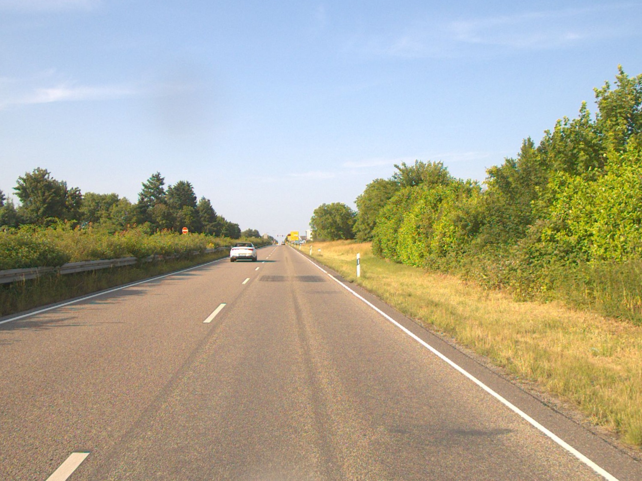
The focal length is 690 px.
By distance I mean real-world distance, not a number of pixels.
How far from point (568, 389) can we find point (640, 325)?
7116 millimetres

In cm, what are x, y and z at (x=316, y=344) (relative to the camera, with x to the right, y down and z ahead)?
(-7, 150, 1053)

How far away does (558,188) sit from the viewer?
71.9ft

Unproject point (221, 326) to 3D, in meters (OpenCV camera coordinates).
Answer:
(-1.80, 1.48, 12.42)

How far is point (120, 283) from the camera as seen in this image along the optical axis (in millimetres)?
23972

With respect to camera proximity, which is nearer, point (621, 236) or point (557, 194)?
point (621, 236)

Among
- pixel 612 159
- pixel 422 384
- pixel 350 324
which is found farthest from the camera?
pixel 612 159

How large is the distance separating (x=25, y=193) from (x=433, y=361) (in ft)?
235

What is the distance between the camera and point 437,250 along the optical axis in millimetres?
32610

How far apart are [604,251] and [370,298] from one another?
6.61m

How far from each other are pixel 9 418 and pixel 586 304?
14.1 meters

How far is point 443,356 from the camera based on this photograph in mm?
9454

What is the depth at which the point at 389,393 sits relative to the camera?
7.12 metres

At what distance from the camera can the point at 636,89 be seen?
2224cm

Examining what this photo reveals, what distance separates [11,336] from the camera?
35.3 feet

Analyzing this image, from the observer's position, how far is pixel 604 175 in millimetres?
21778

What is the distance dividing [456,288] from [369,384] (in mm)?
17769

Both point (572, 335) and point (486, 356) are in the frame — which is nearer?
point (486, 356)

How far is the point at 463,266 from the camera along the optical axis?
2686 cm

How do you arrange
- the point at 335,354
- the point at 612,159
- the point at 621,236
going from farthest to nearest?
the point at 612,159 > the point at 621,236 > the point at 335,354

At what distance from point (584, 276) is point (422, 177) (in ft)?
117

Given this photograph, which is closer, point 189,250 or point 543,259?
point 543,259

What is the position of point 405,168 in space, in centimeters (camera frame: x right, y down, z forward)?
(654, -530, 5395)
